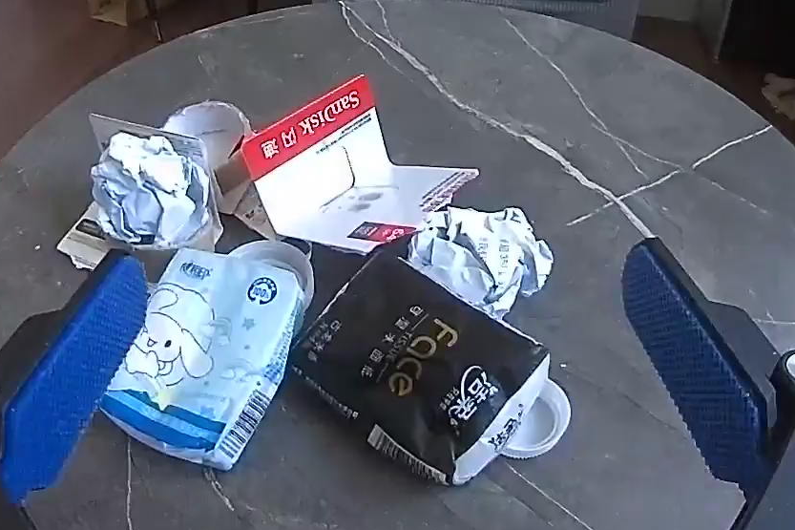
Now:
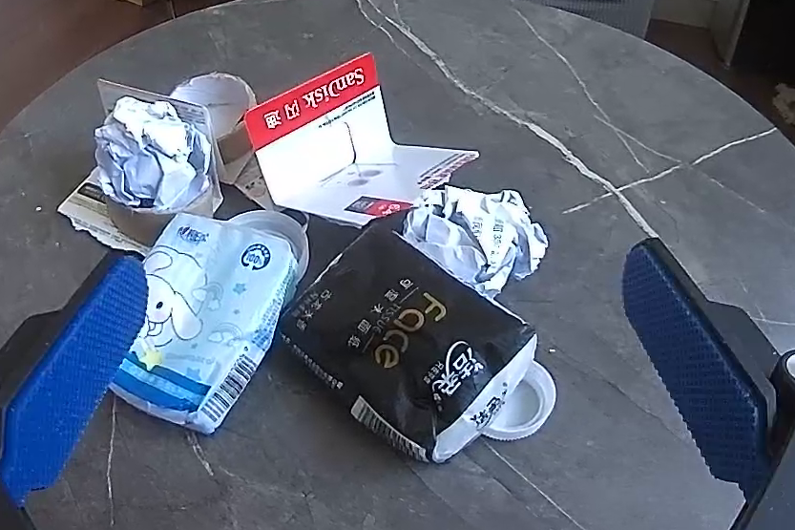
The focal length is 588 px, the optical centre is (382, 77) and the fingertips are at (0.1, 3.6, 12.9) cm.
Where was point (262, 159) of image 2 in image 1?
[261, 189]
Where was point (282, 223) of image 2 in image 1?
[286, 254]
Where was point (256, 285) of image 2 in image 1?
[264, 319]
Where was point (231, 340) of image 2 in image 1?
[243, 376]
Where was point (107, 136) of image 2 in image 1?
[103, 173]
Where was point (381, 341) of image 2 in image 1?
[394, 369]
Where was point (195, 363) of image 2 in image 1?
[208, 401]
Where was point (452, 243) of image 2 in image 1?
[459, 265]
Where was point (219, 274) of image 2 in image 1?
[227, 309]
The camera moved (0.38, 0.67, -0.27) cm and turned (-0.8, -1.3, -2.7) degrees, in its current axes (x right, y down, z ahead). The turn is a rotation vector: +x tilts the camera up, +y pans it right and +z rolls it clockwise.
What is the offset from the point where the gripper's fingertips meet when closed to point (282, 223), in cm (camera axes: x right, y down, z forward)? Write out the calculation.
In image 1: (286, 254)
Lens distortion: too large to triangulate
Estimated depth ≈ 24.1 cm
Right of the camera ≈ -4.2 cm
Down from the camera ≈ 6.2 cm
From the fingertips = (right, down, depth) - fingertips = (-4.2, 6.2, 24.1) - (0.1, 3.6, 12.9) = (-4.3, 2.6, 11.2) cm
Between the fingers? no
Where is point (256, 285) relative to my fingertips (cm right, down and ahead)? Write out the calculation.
In image 1: (264, 319)
Lens distortion: too large to triangulate
Estimated depth ≈ 19.0 cm
Right of the camera ≈ -4.3 cm
Down from the camera ≈ 7.2 cm
From the fingertips = (right, down, depth) - fingertips = (-4.3, 7.2, 19.0) - (0.1, 3.6, 12.9) = (-4.4, 3.6, 6.1) cm
Between the fingers? no
